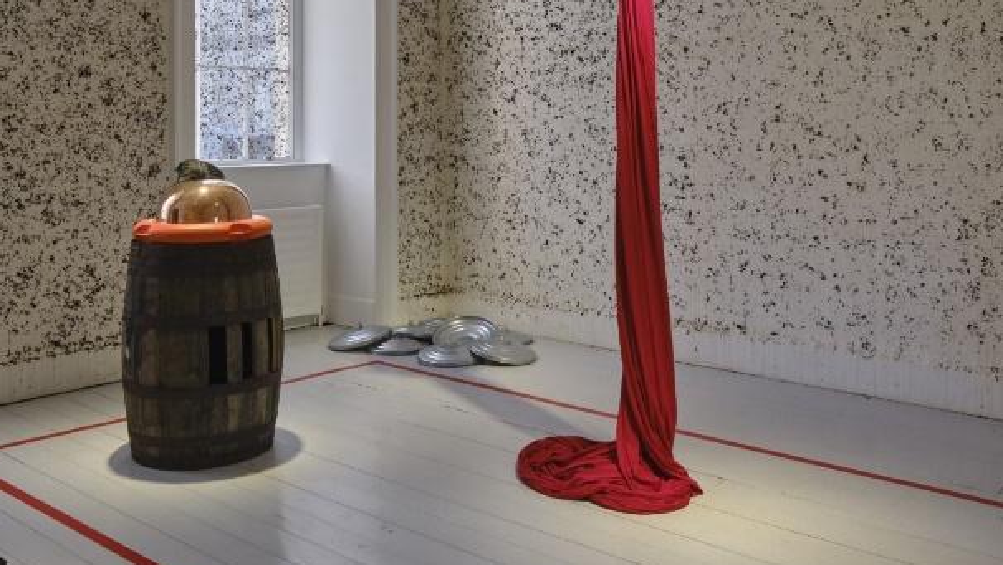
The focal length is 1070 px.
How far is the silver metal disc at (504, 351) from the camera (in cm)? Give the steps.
Edge pixels: (470, 350), (536, 354)
Real size ~ 30.4 cm
Size in the image = sqrt((536 - 470)**2 + (354 - 350)**2) = 66 px
Distance from the camera = focal length * real size / size in the image = 1070 * 30.4 / 66 = 492.8 cm
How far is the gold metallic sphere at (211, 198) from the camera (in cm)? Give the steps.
Edge pixels: (159, 211), (252, 209)
Real size ~ 30.0 cm
Size in the image = sqrt((252 - 159)**2 + (211 - 209)**2) = 93 px
Distance from the camera = focal length * real size / size in the image = 1070 * 30.0 / 93 = 345.2 cm
